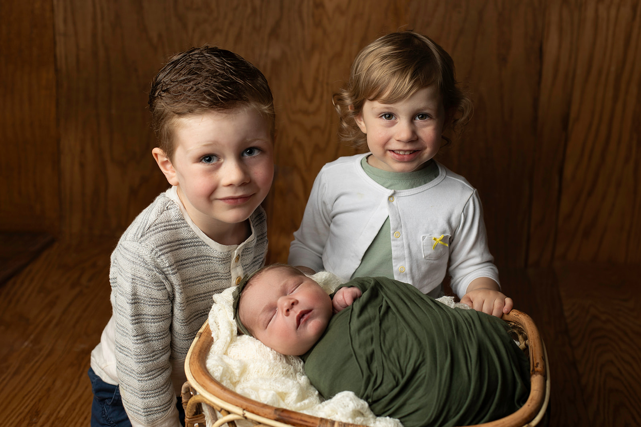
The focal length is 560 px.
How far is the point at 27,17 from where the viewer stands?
6.25 ft

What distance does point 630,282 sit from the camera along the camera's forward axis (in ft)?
6.38

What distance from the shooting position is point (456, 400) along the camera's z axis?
0.76 m

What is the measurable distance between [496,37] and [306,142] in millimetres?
720

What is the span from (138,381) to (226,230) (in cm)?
30

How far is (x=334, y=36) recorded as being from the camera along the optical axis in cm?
186

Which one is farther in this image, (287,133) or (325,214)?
(287,133)

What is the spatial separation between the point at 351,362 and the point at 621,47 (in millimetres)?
1538

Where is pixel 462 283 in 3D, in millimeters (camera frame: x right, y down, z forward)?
(303, 149, 1186)

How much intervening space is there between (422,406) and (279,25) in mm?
1459

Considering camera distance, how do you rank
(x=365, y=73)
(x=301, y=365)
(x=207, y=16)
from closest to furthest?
(x=301, y=365), (x=365, y=73), (x=207, y=16)

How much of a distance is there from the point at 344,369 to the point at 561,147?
4.65ft

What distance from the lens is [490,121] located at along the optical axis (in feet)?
6.17

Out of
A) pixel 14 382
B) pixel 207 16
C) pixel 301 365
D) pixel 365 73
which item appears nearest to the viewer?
pixel 301 365

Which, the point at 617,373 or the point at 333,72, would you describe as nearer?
the point at 617,373

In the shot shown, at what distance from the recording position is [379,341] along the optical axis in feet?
2.74

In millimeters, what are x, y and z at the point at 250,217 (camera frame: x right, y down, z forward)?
(-140, 9, 1110)

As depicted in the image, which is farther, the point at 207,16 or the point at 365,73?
the point at 207,16

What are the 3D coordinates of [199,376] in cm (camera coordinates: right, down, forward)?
(-16, 22, 75)

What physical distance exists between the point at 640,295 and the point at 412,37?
1320mm

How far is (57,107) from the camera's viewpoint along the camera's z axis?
2.00 meters

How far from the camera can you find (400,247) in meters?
1.14

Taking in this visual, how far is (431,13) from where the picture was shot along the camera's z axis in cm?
179
